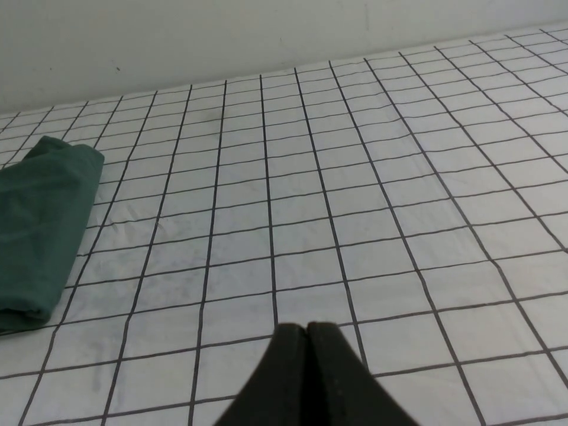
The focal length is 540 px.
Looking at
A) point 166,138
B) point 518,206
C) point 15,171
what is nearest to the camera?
point 518,206

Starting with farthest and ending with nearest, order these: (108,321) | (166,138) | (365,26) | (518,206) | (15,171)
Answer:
(365,26), (166,138), (15,171), (518,206), (108,321)

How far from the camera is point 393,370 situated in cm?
28.8

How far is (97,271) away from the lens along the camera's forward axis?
404 mm

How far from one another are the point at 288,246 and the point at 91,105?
45.8 centimetres

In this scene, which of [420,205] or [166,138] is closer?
[420,205]

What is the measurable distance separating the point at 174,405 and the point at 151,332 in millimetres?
64

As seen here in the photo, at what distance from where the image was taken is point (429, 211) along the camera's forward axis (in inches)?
16.14

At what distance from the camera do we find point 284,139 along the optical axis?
55.4 cm

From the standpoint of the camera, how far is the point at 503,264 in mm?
347

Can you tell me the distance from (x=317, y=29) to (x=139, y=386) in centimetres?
56.0

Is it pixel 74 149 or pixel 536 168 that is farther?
pixel 74 149

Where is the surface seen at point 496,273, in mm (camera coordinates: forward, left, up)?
(341, -135, -39)

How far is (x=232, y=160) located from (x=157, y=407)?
0.949 ft

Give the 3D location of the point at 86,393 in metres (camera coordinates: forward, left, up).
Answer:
(0.306, 0.112, -0.103)

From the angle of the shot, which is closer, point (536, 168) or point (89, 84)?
point (536, 168)

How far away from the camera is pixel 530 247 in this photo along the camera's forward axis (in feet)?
1.177

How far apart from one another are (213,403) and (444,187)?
0.838 ft

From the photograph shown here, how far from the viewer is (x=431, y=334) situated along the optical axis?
1.003 ft

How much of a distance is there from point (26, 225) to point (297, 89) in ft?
1.230

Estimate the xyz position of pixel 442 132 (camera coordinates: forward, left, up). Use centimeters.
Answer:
(52.1, -15.3, 7.8)

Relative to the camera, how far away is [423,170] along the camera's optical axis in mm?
463

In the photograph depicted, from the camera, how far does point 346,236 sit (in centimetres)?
39.8
